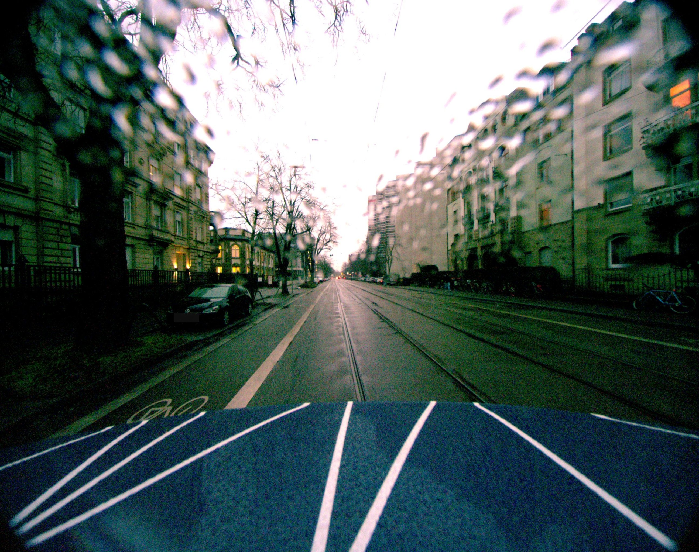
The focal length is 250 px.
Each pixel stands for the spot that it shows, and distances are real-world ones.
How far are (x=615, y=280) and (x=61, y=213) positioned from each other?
105ft

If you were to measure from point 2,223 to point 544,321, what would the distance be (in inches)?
889

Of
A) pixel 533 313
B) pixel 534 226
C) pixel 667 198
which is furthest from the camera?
pixel 534 226

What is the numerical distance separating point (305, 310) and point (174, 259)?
680 inches

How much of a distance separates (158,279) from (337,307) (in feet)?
29.6

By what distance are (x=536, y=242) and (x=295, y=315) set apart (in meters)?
21.5

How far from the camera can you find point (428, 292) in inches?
907

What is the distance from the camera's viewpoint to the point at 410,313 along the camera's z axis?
10503mm

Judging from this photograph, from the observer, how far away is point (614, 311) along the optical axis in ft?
31.8

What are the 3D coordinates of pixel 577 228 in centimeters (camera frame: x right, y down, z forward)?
(1599, -353, 1730)

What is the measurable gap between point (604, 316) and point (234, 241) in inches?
1646

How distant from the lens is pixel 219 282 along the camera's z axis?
18.6 m

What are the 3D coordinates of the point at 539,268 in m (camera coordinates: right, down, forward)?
(13.37, -0.75, 17.37)

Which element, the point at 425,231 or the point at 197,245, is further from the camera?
the point at 425,231

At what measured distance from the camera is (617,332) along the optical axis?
684cm

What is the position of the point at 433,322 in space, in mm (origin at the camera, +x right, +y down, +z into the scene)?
(2861, 1527, 8515)

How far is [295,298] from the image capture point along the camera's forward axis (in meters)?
20.1

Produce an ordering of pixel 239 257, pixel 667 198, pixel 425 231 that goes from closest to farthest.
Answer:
pixel 667 198, pixel 239 257, pixel 425 231

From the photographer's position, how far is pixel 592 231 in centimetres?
1649

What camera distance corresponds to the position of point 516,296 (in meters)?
15.3

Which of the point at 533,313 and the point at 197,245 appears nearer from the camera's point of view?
the point at 533,313

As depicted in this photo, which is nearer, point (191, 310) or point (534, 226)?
point (191, 310)

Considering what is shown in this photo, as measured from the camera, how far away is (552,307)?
440 inches
